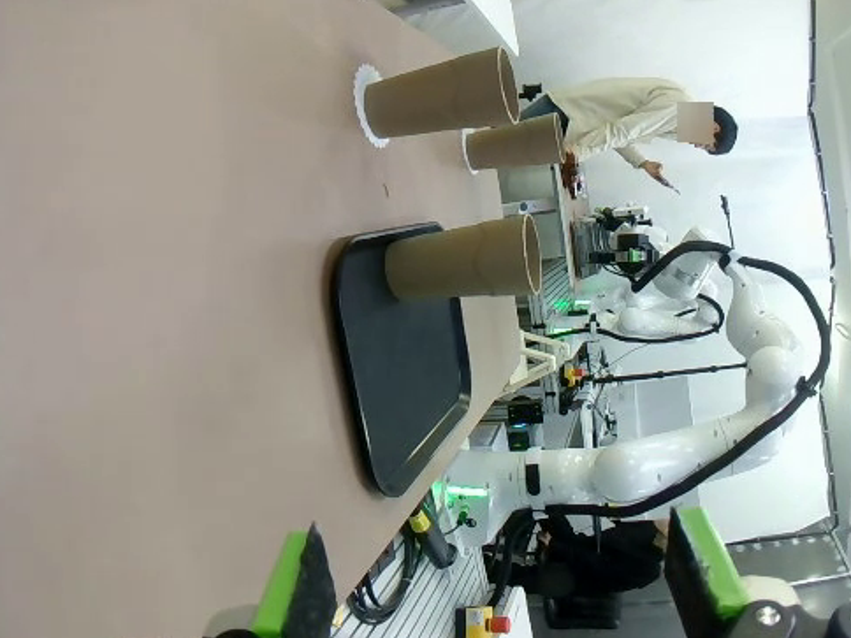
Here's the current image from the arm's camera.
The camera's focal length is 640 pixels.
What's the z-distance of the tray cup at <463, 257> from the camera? Approximately 64.5 centimeters
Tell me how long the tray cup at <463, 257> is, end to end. Approximately 16.7 centimeters
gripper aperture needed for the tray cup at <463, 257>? Approximately 7.1 centimeters
